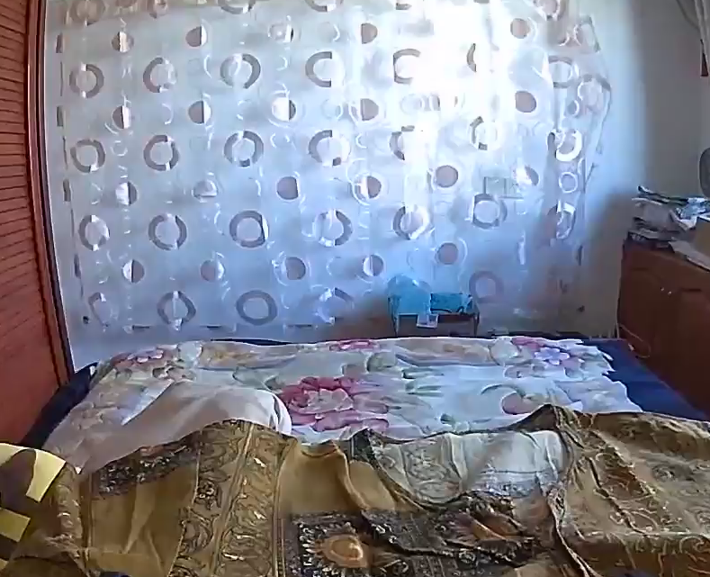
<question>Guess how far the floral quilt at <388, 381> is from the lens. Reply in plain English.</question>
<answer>The camera sees the floral quilt at <388, 381> at a depth of 123.2cm.</answer>
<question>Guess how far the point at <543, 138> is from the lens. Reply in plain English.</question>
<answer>The camera sees the point at <543, 138> at a depth of 202.1cm.</answer>
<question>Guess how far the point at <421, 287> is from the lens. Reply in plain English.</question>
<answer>The camera sees the point at <421, 287> at a depth of 211.4cm.</answer>
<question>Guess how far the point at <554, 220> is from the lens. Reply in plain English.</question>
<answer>The camera sees the point at <554, 220> at a depth of 208.0cm.</answer>
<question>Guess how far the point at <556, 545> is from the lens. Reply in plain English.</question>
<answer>The camera sees the point at <556, 545> at a depth of 29.9cm.</answer>
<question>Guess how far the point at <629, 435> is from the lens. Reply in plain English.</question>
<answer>The camera sees the point at <629, 435> at a depth of 44.9cm.</answer>
